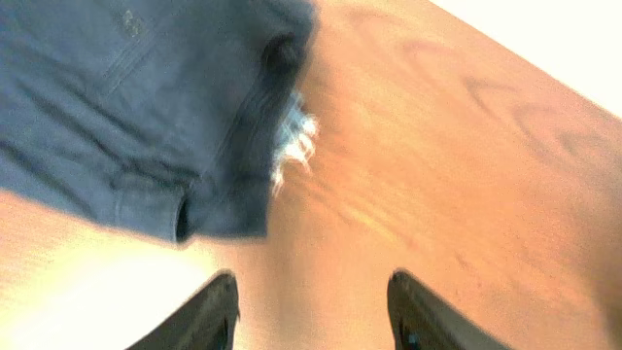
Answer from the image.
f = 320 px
Is the navy fabric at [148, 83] on the gripper's right or left side?
Answer:
left
Gripper-frame vertical error to the navy fabric? Report lengths in metres.
Answer:
0.026 m up
How much farther forward along the gripper's pointing direction is the navy fabric than the fingertips? Report lengths in metres.
Answer:
0.196 m
